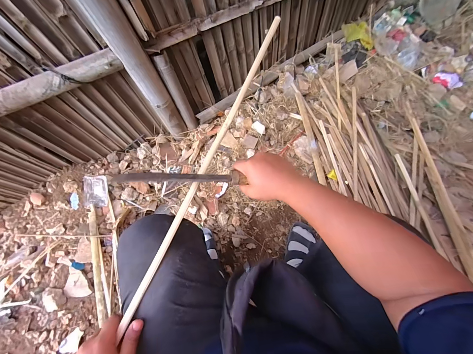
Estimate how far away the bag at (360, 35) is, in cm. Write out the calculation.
Edges: (360, 21), (368, 50)
True span ≈ 14.9 cm
Apparent span = √((368 − 360)² + (50 − 21)²) = 30 px
Focal length ≈ 210 px
Depth = focal length × true span / apparent span = 210 × 14.9 / 30 = 104.3 cm
